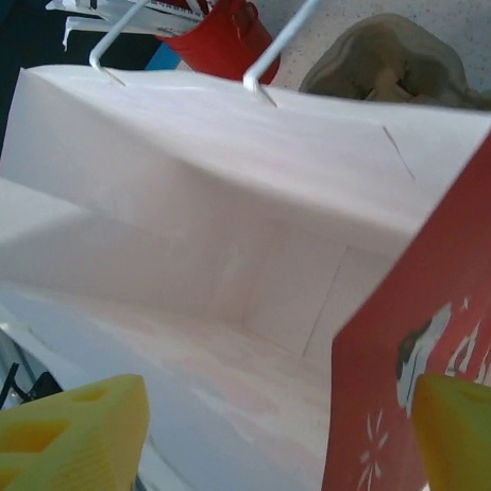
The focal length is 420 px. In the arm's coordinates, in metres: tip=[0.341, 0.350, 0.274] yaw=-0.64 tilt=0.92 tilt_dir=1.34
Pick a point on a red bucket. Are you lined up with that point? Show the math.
Red bucket: pixel (230, 39)
Spot straight below the gripper: (436, 393)
Gap right in the image: about -0.136 m
Gap up in the image: about 0.326 m
Image right, in the arm's axes = (cos(yaw), sin(yaw)) = (cos(-0.64), sin(-0.64)) = (0.802, -0.597)
Image up, in the arm's axes = (-sin(yaw), cos(yaw)) = (0.597, 0.802)
Move = gap right * image right + gap up * image up = -0.136 * (0.802, -0.597) + 0.326 * (0.597, 0.802) = (0.086, 0.343) m
Goal = tip + move = (0.341, 0.350) + (0.086, 0.343) = (0.427, 0.693) m
Length of the move = sqrt(0.086^2 + 0.343^2) = 0.354 m
Lined up (within 0.02 m)? 0.354 >= 0.02, so no
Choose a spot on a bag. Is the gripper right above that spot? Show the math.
Bag: pixel (286, 259)
Spot straight below the gripper: (436, 393)
Gap right in the image: about -0.121 m
Gap up in the image: about 0.123 m
Image right, in the arm's axes = (cos(yaw), sin(yaw)) = (cos(-0.64), sin(-0.64)) = (0.802, -0.597)
Image up, in the arm's axes = (-sin(yaw), cos(yaw)) = (0.597, 0.802)
Move = gap right * image right + gap up * image up = -0.121 * (0.802, -0.597) + 0.123 * (0.597, 0.802) = (-0.024, 0.171) m
Goal = tip + move = (0.341, 0.350) + (-0.024, 0.171) = (0.317, 0.521) m
Length of the move = sqrt((-0.024)^2 + 0.171^2) = 0.173 m
Lined up (within 0.02 m)? 0.173 >= 0.02, so no
